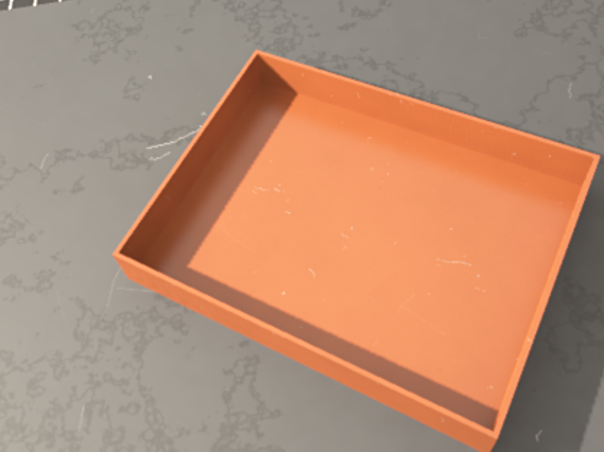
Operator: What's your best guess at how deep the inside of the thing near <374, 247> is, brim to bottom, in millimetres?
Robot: 19
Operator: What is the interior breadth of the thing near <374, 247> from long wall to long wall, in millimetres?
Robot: 111
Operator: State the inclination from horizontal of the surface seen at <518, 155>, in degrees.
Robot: 90
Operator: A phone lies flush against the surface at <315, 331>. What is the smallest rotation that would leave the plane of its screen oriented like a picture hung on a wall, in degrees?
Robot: 90
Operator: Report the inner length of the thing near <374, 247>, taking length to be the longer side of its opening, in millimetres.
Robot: 144
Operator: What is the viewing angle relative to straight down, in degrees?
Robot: 30
